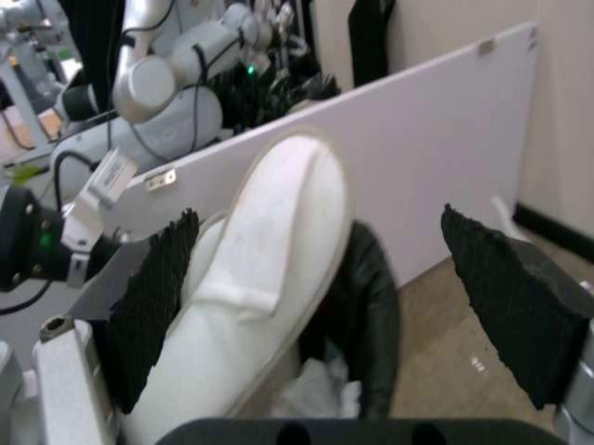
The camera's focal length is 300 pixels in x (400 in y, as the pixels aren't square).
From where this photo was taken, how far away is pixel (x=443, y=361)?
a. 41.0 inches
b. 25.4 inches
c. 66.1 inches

b

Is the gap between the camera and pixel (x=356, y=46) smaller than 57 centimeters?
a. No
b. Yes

a

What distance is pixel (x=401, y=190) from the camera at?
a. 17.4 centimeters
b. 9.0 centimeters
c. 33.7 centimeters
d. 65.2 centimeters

d

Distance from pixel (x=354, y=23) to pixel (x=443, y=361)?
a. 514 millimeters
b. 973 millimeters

b

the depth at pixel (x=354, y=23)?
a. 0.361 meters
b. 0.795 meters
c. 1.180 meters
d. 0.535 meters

c

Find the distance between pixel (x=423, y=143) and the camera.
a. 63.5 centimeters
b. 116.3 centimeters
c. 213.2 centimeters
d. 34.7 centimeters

a

